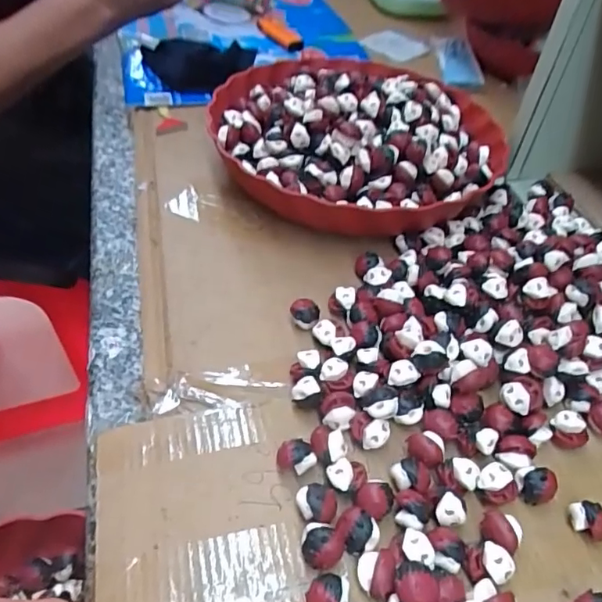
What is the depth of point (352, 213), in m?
0.419
